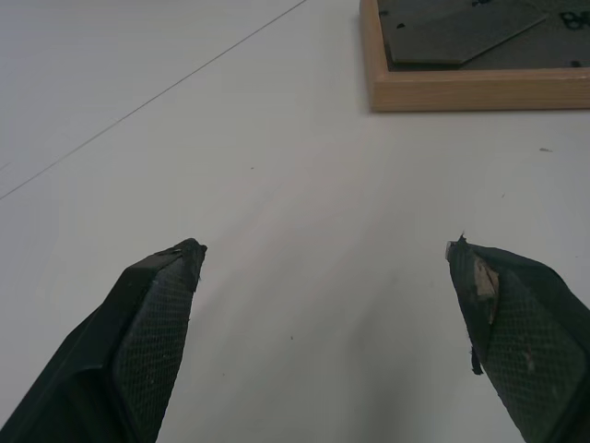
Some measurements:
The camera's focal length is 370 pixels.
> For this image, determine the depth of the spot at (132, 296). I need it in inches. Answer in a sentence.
In this image, the depth of the spot at (132, 296) is roughly 2.7 in.
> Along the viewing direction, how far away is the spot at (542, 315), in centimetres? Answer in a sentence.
The spot at (542, 315) lies at roughly 6.4 cm from the camera.
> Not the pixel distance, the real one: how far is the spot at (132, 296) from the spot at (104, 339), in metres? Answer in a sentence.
The vector from the spot at (132, 296) to the spot at (104, 339) has a length of 0.010 m.
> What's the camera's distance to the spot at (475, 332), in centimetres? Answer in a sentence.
The range from the camera to the spot at (475, 332) is 8.5 cm.
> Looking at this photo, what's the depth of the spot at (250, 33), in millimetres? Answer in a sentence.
The z-distance from the camera to the spot at (250, 33) is 298 mm.
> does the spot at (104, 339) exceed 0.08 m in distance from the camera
no
